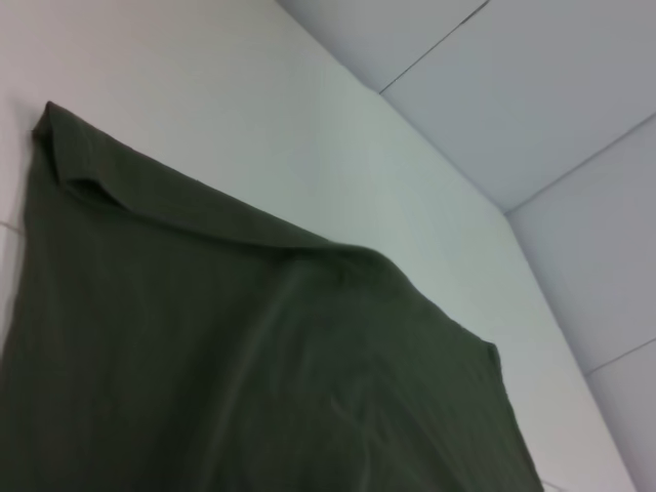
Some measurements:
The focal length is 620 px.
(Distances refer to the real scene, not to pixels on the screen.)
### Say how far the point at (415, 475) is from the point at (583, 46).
~27.7 inches

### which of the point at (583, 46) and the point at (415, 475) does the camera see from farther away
the point at (583, 46)

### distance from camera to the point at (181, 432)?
~11.0 inches

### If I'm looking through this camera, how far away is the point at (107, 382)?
~10.5 inches

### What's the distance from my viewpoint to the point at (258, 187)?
~18.4 inches

